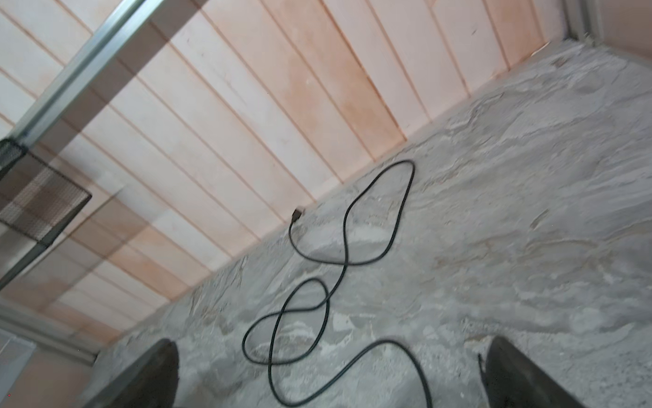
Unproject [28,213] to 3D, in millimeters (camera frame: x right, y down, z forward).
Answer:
(-552, 14, 588)

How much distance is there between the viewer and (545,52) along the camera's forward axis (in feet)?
1.396

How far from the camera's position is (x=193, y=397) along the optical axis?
18.78 inches

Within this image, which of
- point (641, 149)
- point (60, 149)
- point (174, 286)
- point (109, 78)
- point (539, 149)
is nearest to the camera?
point (641, 149)

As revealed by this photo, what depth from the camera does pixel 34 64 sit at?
44.1 centimetres

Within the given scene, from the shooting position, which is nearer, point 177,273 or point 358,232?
point 358,232

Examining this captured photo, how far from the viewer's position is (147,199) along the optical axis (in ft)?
1.926

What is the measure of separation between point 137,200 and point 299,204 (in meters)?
0.298

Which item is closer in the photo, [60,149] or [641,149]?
[641,149]

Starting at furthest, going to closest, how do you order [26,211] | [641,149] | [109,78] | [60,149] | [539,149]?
[26,211]
[60,149]
[109,78]
[539,149]
[641,149]

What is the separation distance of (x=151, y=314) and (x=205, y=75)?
55.7 centimetres

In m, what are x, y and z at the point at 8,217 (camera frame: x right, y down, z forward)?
(-0.589, 0.021, 0.589)

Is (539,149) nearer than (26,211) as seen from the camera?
Yes

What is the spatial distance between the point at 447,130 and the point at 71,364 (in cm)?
98.3

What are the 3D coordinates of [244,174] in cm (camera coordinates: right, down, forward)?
(-14.9, -5.2, 56.5)

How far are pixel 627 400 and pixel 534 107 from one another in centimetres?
29.4

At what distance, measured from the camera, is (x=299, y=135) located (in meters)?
0.527

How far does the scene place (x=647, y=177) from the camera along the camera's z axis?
0.267 m

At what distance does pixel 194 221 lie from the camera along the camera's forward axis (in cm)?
62.1

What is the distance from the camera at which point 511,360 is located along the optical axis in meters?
0.088

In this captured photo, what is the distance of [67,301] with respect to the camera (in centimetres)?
73.3

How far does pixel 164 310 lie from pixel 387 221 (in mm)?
545

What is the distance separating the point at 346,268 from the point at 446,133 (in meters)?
0.236
